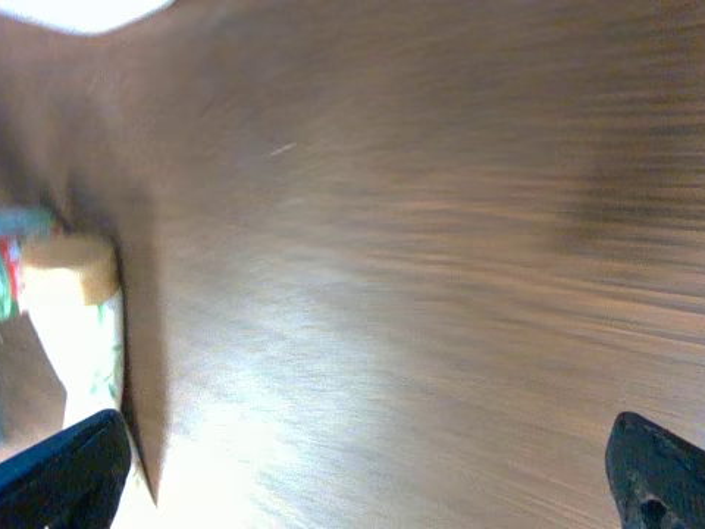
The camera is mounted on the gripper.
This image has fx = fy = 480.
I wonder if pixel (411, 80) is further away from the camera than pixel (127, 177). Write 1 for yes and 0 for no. 0
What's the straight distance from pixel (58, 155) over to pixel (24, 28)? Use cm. Approximately 7.8 cm.
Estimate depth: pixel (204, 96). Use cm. Approximately 21.3 cm.
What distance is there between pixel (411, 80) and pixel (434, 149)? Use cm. Approximately 2.3 cm.
